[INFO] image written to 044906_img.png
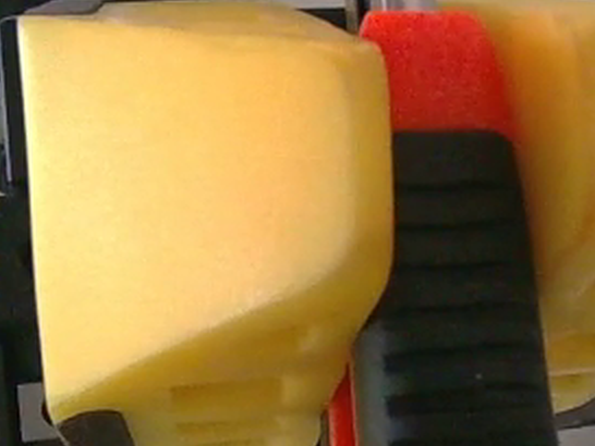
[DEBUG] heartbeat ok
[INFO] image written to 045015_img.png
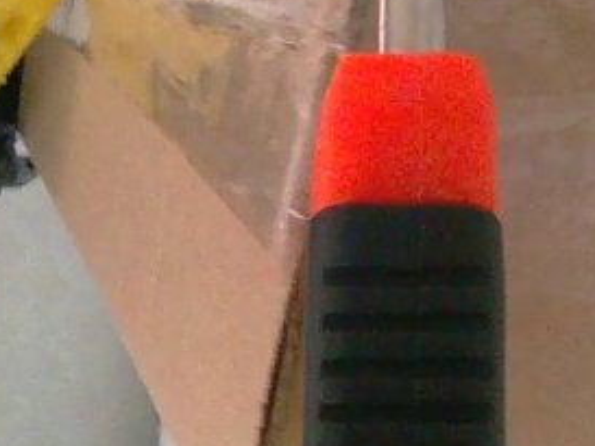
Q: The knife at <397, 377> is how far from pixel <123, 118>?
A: It comes to 14.4 cm.
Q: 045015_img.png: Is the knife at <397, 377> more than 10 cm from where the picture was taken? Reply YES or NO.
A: NO.
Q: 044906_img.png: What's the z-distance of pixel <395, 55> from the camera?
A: It's roughly 6.2 cm from the lens.
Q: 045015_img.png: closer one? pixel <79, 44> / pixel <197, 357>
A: That would be pixel <197, 357>.
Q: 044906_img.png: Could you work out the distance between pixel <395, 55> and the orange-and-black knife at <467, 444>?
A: 2.8 cm or so.
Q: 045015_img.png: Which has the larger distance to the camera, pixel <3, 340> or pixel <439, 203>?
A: Farther: pixel <3, 340>
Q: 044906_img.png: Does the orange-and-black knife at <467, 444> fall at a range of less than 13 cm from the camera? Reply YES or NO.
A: YES.
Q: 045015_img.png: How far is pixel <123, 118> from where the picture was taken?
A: Estimated at 19.5 cm.
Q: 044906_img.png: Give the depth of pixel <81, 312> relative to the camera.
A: About 6.6 cm.
